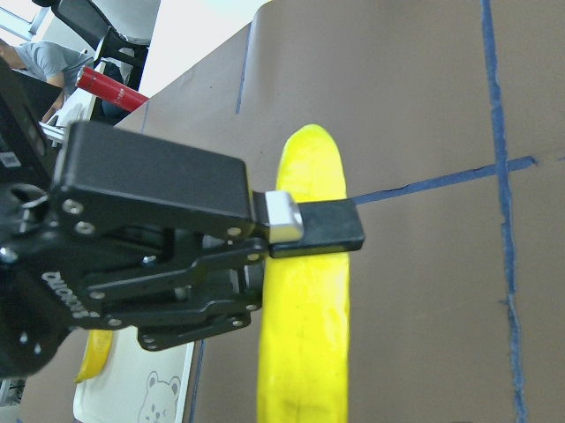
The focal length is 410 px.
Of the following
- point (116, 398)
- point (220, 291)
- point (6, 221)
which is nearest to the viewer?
point (6, 221)

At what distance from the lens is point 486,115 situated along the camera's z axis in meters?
0.361

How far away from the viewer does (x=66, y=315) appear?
0.528ft

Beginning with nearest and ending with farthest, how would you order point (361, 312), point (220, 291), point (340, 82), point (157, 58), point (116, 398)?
point (220, 291)
point (361, 312)
point (340, 82)
point (116, 398)
point (157, 58)

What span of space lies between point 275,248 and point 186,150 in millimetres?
47

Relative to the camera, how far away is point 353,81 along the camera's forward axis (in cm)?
50.0

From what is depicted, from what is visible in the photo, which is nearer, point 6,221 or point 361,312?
point 6,221

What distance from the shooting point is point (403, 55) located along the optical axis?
452 mm

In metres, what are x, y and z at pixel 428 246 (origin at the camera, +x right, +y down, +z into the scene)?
(0.130, 0.032, 0.365)

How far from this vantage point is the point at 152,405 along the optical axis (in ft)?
1.981

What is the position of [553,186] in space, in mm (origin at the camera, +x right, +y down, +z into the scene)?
(203, -18, 306)

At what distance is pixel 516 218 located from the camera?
0.319 meters

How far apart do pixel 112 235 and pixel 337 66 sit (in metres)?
0.456

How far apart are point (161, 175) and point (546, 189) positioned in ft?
0.984

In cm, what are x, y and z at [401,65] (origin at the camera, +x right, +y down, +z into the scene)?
(13.0, -16.0, 45.1)

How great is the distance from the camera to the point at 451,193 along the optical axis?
364 mm

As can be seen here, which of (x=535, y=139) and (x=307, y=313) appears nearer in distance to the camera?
(x=307, y=313)

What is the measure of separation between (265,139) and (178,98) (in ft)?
1.225

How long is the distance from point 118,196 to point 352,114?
1.326 feet

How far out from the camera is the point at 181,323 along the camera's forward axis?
0.178 meters

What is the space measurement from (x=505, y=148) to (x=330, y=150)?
233 millimetres

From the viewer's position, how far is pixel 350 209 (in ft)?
0.518

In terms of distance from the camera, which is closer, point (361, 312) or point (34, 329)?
point (34, 329)
